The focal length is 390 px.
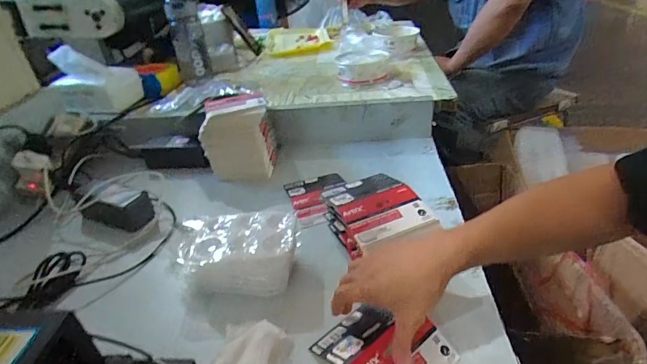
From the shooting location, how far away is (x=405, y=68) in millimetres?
929

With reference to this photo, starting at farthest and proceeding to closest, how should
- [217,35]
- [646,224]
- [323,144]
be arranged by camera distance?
[217,35], [323,144], [646,224]

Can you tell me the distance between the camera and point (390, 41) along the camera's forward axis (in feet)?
3.358

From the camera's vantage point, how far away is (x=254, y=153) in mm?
696

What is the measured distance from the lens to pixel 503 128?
1.189 meters

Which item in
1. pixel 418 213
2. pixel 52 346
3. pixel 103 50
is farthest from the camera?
pixel 103 50

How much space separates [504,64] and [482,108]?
0.130m

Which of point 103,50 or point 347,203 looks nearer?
point 347,203

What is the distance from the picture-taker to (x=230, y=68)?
42.67 inches

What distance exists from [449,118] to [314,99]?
0.463 meters

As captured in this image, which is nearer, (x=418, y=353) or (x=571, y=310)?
(x=418, y=353)

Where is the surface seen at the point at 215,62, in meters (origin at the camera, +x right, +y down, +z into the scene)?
(-0.298, -0.330, 1.059)

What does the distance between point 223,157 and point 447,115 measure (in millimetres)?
672

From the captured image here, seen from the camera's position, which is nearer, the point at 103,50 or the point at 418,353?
the point at 418,353

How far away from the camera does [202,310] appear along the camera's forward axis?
0.464 m

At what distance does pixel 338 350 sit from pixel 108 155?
2.046 feet

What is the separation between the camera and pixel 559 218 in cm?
34.7

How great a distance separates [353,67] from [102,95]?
548 mm

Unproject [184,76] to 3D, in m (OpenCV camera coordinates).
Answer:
(-0.352, -0.266, 0.973)

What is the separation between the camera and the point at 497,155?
4.175 feet

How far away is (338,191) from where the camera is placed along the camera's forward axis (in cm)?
52.2

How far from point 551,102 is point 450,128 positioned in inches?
15.41

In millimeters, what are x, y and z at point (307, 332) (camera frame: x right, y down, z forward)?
(-17, 166, 425)
